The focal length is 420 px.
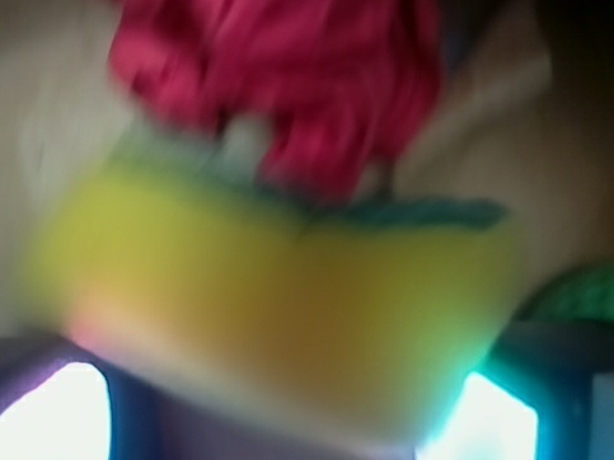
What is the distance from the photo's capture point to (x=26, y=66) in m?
0.07

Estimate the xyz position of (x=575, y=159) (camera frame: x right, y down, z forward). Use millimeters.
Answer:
(52, -14, 84)

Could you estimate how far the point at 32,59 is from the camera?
72 mm

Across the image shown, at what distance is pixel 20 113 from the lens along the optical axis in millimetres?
72

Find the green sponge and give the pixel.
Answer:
(270, 299)

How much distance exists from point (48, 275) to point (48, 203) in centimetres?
1.4

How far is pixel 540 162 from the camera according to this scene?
83 mm

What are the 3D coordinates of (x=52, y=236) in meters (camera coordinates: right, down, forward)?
(-0.048, 0.002, 0.074)

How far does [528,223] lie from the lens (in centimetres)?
8.3

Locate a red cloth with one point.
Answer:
(270,24)

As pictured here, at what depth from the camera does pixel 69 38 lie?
7.2 centimetres

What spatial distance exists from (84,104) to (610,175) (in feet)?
0.34

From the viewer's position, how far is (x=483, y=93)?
7.9 cm

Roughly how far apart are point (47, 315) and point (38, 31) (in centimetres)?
5.5

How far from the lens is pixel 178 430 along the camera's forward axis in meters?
0.08
